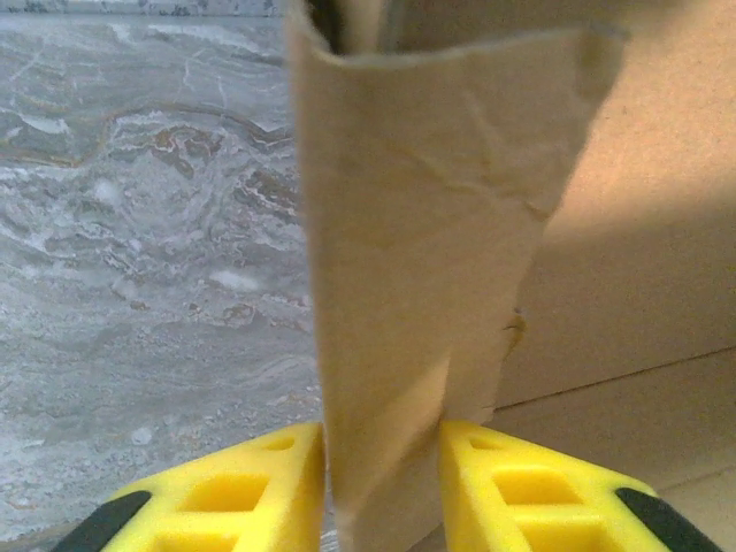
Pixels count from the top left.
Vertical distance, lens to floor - 12.2 inches
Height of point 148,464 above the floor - 0.0 inches
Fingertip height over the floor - 8.5 inches
